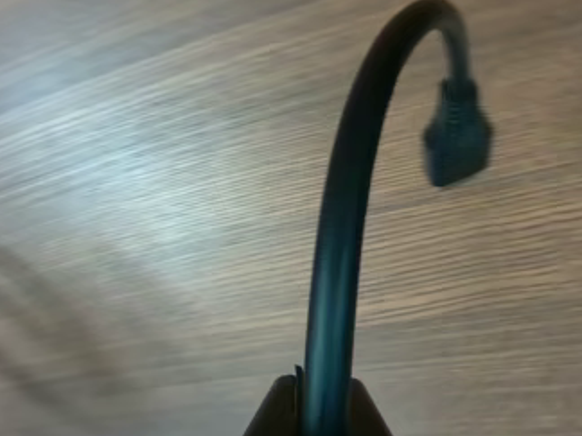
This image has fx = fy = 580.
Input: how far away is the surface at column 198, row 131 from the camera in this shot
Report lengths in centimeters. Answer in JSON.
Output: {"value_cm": 29.1}
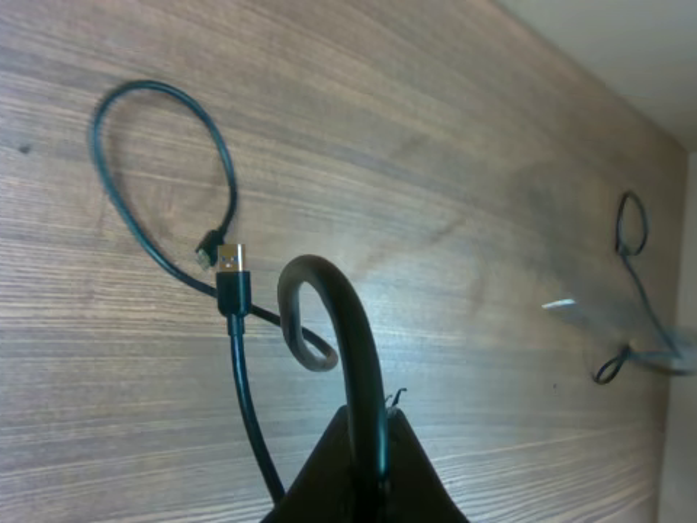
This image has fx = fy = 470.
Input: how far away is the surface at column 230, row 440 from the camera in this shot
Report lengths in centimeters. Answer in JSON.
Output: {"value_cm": 35.6}
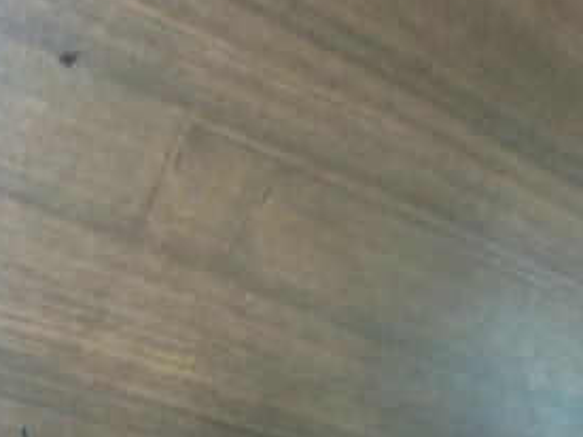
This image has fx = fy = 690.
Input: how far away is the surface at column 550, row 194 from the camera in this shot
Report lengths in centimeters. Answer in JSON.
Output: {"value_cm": 31.1}
